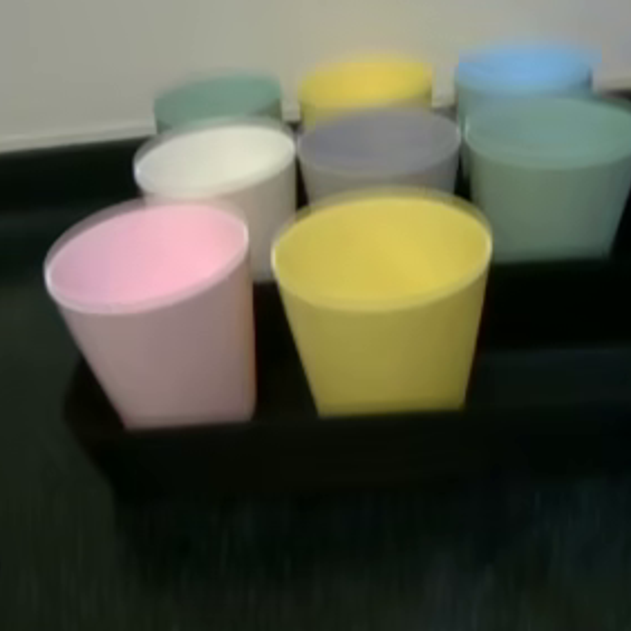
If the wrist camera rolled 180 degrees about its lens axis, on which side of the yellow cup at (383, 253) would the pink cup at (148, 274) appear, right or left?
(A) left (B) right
(B)
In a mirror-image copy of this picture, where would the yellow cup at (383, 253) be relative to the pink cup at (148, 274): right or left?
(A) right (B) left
(B)
